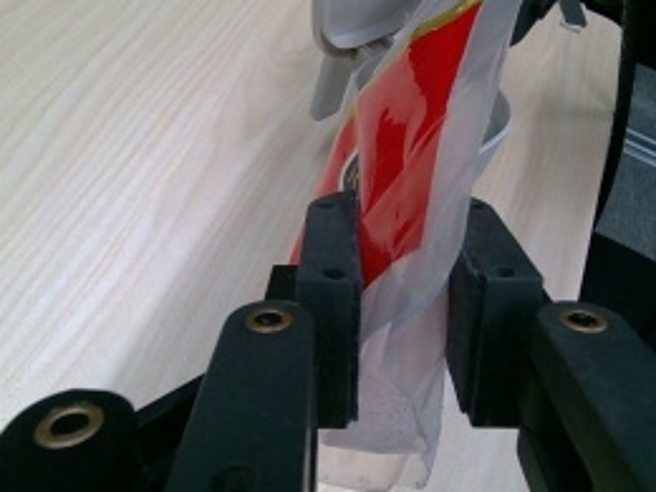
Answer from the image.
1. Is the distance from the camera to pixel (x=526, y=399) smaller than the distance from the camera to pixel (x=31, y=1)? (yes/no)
yes
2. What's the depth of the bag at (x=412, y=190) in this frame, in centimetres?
9.4 centimetres
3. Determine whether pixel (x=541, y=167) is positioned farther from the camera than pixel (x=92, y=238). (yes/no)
yes
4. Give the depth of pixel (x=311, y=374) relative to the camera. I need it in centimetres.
6.7 centimetres
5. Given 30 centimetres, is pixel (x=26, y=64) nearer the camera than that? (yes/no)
no
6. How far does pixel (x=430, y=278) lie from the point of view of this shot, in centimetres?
9.2 centimetres
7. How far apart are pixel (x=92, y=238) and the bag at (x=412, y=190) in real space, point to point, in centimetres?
27.0 centimetres
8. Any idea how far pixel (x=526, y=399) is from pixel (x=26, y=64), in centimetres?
39.8 centimetres
